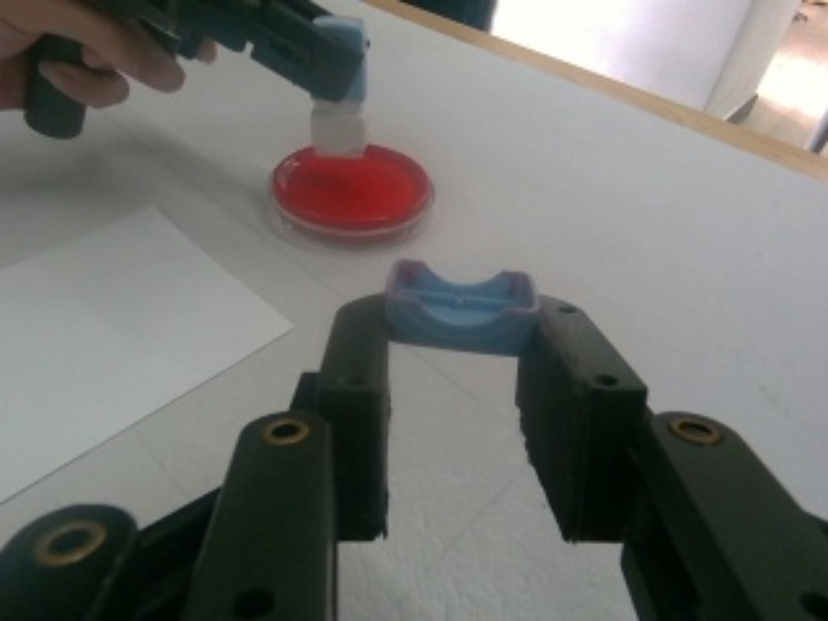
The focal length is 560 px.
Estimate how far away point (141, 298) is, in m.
0.219
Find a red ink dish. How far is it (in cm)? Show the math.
Location: (355, 200)
Endpoints: (272, 195), (430, 195)
Apparent span = 430 − 272 = 158 px
Actual span ≈ 7.3 cm
Depth = focal length × actual span / apparent span = 560 × 7.3 / 158 = 25.9 cm
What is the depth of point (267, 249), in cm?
24.9
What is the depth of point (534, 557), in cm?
15.8
